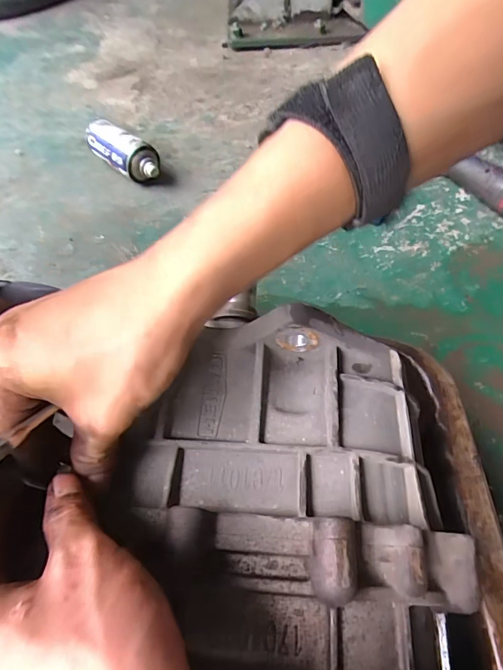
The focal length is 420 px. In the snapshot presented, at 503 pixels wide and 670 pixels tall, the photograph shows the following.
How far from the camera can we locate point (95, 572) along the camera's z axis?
0.15 meters

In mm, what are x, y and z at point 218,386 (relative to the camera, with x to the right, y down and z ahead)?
(-20, 32, 256)

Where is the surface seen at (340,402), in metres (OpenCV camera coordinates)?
(0.052, 0.039, 0.243)

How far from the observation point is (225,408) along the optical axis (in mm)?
247

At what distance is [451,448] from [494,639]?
11.3cm

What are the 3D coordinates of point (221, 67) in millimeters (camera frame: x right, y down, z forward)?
(-69, -617, 977)

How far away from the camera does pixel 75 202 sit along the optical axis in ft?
2.29

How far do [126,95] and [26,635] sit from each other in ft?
3.33

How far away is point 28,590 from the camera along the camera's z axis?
5.71 inches

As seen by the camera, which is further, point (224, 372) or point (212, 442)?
point (224, 372)

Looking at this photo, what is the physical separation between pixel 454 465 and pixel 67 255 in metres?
0.56

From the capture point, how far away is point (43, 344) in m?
0.17

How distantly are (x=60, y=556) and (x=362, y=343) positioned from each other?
7.59 inches

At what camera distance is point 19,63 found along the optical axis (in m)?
1.00

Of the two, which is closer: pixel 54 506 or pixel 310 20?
pixel 54 506

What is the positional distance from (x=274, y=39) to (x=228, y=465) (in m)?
1.12

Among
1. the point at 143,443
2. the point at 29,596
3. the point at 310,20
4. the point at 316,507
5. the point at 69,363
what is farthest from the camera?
the point at 310,20

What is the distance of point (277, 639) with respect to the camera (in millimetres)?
189

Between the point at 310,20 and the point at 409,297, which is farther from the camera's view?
the point at 310,20

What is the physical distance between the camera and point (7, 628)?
0.435 feet

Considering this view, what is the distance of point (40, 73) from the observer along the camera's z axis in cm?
99.0

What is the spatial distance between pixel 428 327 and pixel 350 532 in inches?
14.53

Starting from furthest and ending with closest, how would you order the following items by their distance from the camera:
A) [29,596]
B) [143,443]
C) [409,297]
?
[409,297] → [143,443] → [29,596]
